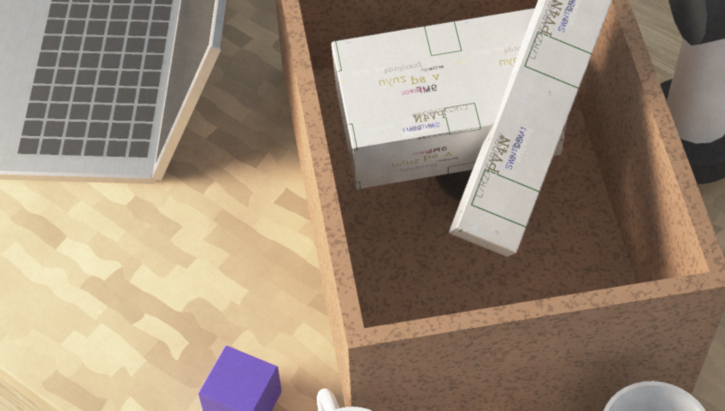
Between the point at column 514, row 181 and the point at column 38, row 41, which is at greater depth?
Between the point at column 514, row 181 and the point at column 38, row 41, the object deeper in the scene is the point at column 38, row 41.
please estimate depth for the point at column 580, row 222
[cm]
Measured from the camera, the point at column 580, row 222 is 118.0 cm away.
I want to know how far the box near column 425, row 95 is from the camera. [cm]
The depth of the box near column 425, row 95 is 104.4 cm.
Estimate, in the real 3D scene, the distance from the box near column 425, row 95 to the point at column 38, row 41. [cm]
The real-world distance between the box near column 425, row 95 and the point at column 38, row 41 is approximately 42.0 cm.
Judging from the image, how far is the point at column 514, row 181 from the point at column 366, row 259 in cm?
The Euclidean distance from the point at column 514, row 181 to the point at column 366, row 259 measures 19.3 cm.
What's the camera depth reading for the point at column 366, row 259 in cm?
As far as I can tell, the point at column 366, row 259 is 116.4 cm from the camera.
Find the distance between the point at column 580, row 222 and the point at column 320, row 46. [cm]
The vector from the point at column 580, row 222 to the point at column 320, row 46 has a length of 27.3 cm.
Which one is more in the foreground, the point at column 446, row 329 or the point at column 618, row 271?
Of the point at column 446, row 329 and the point at column 618, row 271, the lower depth value goes to the point at column 446, row 329.
